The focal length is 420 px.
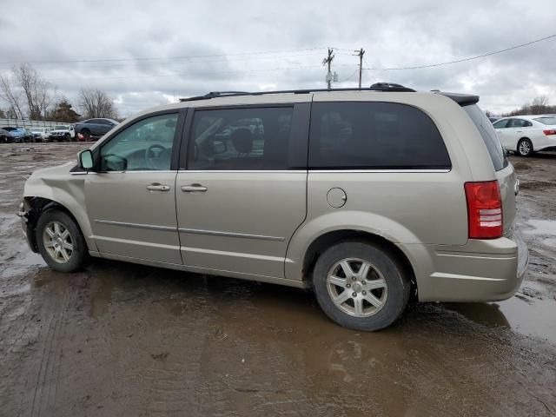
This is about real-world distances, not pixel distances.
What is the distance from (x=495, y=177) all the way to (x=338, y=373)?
65.8 inches

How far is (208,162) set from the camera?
363 cm

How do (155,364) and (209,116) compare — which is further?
(209,116)

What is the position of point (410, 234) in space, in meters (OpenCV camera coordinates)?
(0.92, 0.18, 2.93)

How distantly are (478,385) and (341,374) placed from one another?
0.84 m

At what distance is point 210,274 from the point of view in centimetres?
408

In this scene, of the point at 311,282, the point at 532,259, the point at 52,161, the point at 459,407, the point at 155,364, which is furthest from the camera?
the point at 52,161

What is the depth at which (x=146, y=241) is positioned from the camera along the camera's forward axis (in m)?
3.96

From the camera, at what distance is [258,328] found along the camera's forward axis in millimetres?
3357

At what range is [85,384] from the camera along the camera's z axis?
268 centimetres

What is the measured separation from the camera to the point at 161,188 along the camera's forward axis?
3740mm

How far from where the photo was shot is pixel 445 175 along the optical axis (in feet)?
9.29

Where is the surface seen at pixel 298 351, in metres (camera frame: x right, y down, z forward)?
(0.15, 1.03, 3.03)

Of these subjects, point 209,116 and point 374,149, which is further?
point 209,116

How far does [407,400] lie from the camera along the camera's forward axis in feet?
8.19

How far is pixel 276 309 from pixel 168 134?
6.15 ft

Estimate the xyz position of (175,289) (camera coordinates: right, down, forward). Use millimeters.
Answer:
(-999, 795, 4129)

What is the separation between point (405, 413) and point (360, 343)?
752 millimetres

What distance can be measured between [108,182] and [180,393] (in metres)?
2.27

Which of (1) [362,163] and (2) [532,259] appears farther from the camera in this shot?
(2) [532,259]

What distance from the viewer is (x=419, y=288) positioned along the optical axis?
119 inches

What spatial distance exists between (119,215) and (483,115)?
334 centimetres

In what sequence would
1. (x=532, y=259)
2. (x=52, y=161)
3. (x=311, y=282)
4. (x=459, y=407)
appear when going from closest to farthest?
(x=459, y=407), (x=311, y=282), (x=532, y=259), (x=52, y=161)
